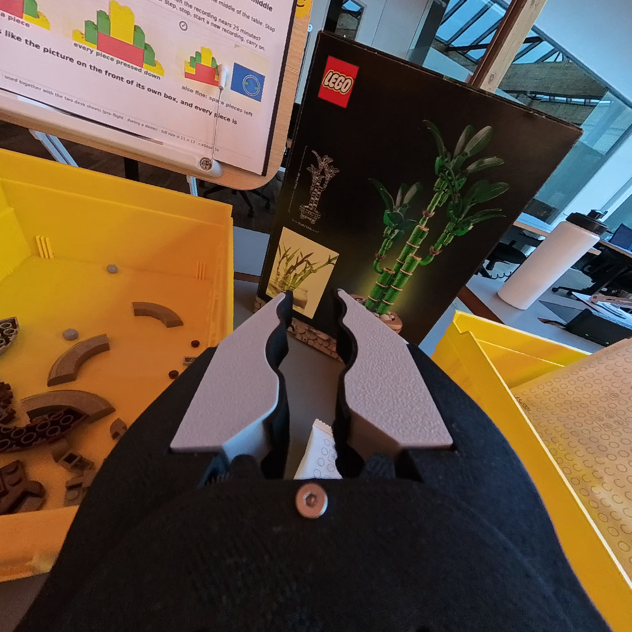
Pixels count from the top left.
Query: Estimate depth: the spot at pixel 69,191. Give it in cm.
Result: 26
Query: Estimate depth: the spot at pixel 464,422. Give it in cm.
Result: 7
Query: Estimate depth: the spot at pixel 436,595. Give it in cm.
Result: 4
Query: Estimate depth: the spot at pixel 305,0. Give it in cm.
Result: 26
